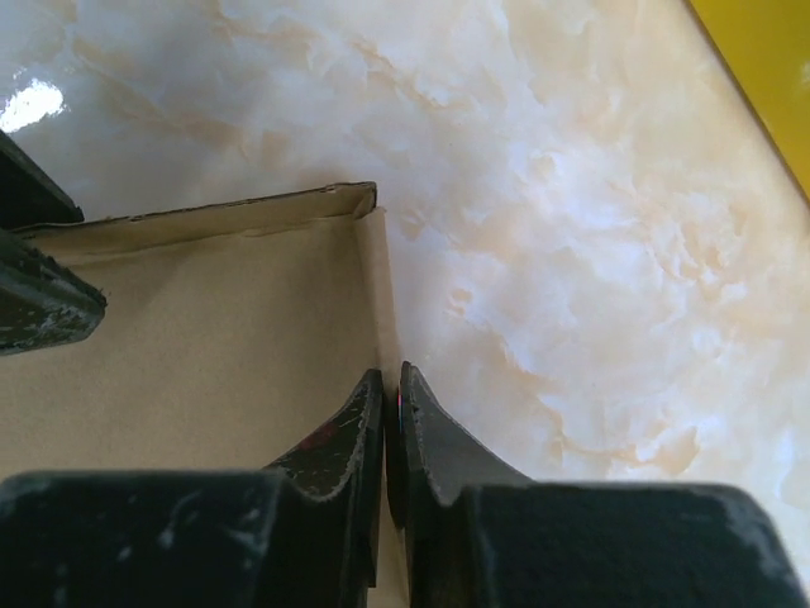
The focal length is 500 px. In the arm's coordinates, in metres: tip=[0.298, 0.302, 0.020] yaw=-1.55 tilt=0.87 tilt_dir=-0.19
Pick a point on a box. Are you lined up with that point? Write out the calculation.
Box: pixel (243, 328)
Going straight down, the gripper lands at: (387, 372)
Error right in the picture ≈ -0.043 m
Error up in the picture ≈ 0.014 m
Picture right, in the arm's axes = (cos(yaw), sin(yaw)) = (cos(-1.55), sin(-1.55)) = (0.021, -1.000)
Picture up, in the arm's axes = (-sin(yaw), cos(yaw)) = (1.000, 0.021)
Move = error right × picture right + error up × picture up = -0.043 × (0.021, -1.000) + 0.014 × (1.000, 0.021) = (0.013, 0.043) m
Target = tip + move = (0.298, 0.302) + (0.013, 0.043) = (0.311, 0.345) m
Length of the move = √(0.013² + 0.043²) = 0.045 m
Lined up (within 0.02 m)? 0.045 ≥ 0.02, so no
